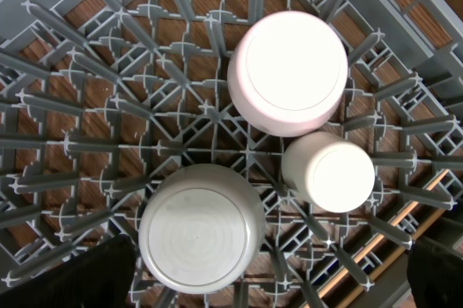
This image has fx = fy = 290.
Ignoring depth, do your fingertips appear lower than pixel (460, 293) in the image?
no
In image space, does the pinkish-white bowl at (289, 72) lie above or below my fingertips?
above
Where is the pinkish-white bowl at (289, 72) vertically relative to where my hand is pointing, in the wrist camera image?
2.4 cm up
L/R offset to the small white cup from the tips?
4.5 cm right
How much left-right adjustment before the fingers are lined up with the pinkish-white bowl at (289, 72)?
1.4 cm right
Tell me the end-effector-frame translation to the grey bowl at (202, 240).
5.7 cm left, 9.8 cm down, 10.7 cm forward
